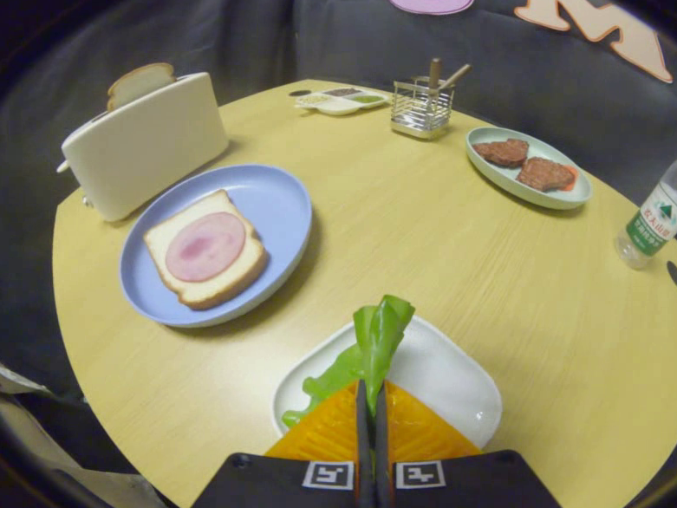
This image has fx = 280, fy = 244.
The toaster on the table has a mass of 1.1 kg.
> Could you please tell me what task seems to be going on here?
A gripper is picking up a green leaf, apparently to make a sandwich.
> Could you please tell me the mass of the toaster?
1.1 kg
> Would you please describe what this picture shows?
A gripper with orange fingers holds a green leaf over a white dish on a round wooden-looking table, with a toaster, plates of food, a wire basket and a bottle around it.
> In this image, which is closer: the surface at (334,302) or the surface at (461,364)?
Pretty sure it's the surface at (461,364).
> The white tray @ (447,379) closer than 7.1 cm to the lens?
no
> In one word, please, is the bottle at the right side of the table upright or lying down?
Upright
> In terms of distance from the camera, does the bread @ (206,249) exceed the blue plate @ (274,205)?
no
